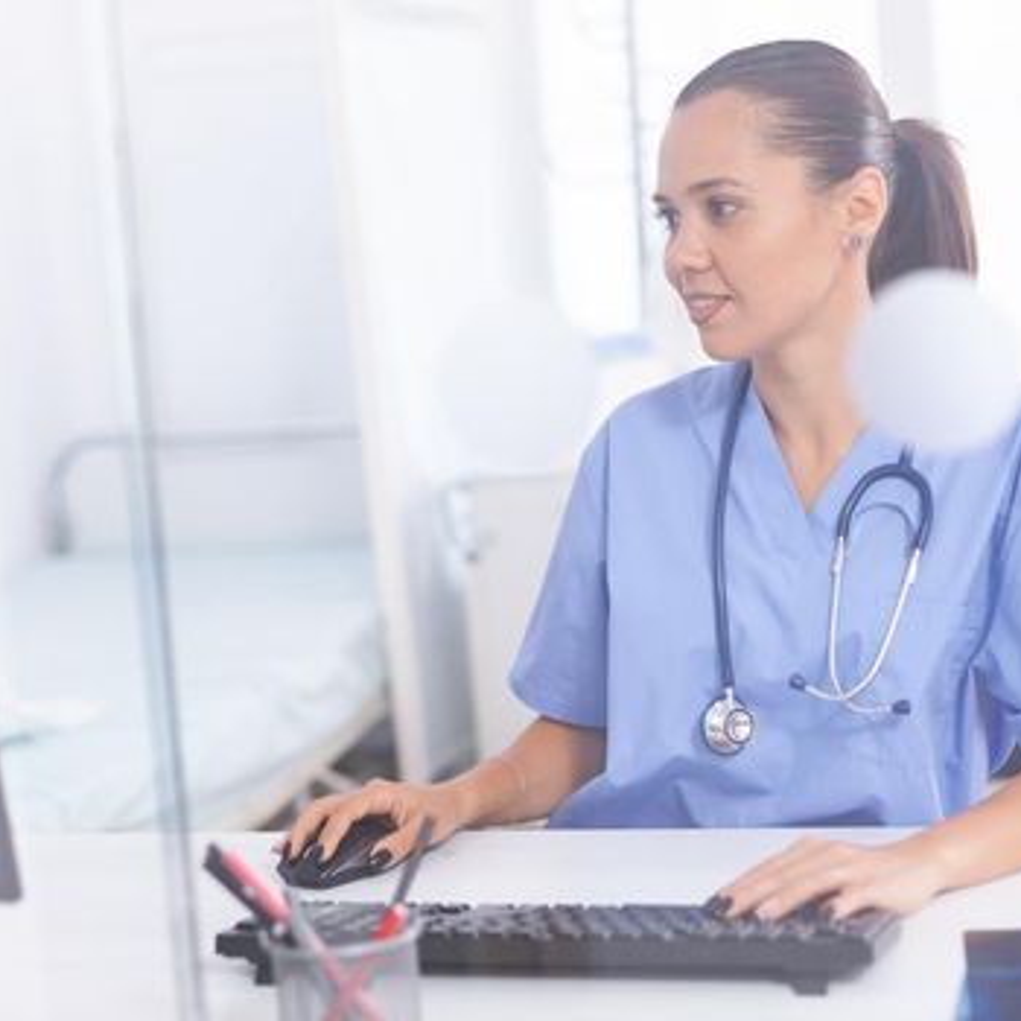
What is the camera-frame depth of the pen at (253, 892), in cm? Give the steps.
Opposite edges: (207, 845), (290, 929)
Actual size parallel to the image plane ≈ 5.1 cm
Size in pixels = √((290 - 207)² + (929 - 845)²) = 118 px
Focal length ≈ 1980 px
Distance from the camera = focal length · actual size / size in pixels = 1980 · 5.1 / 118 = 85.6 cm
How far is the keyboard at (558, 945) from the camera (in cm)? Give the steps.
Opposite edges: (214, 936), (880, 953)
Actual size parallel to the image plane ≈ 32.5 cm
Size in pixels = √((880 - 214)² + (953 - 936)²) = 666 px
Distance from the camera = focal length · actual size / size in pixels = 1980 · 32.5 / 666 = 96.6 cm
